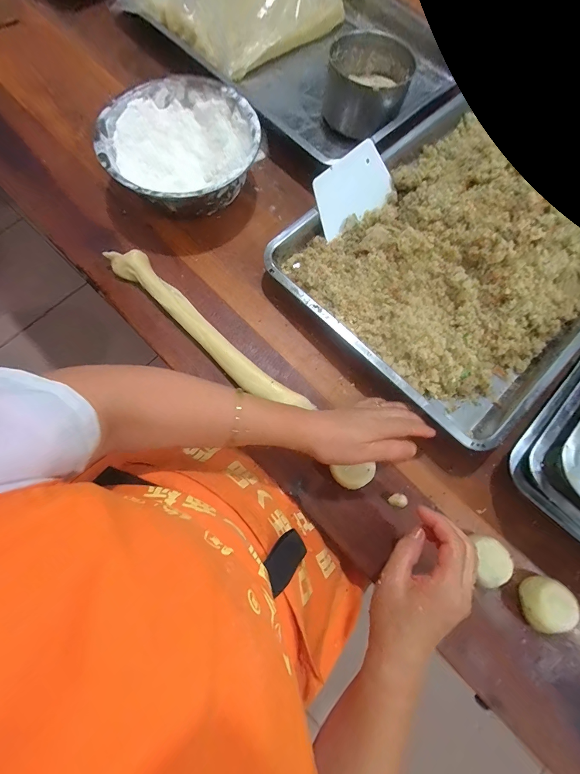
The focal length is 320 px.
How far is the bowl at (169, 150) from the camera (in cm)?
49.3
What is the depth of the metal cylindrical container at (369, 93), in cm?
54.4
